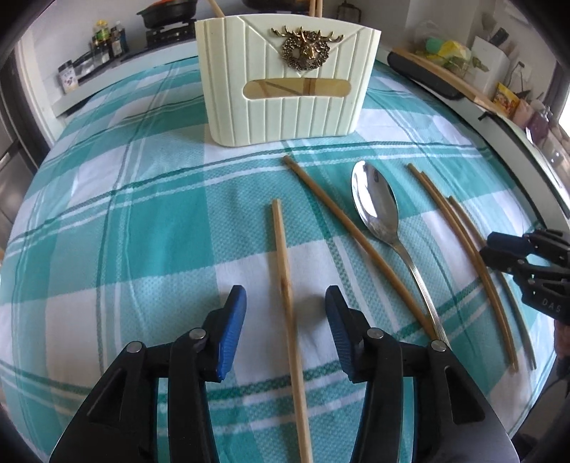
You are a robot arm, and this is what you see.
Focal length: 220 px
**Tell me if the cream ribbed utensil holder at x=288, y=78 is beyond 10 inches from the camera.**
No

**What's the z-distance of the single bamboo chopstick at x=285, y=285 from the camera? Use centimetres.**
12.6

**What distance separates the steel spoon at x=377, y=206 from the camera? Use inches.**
5.8

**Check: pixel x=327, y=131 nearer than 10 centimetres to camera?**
No

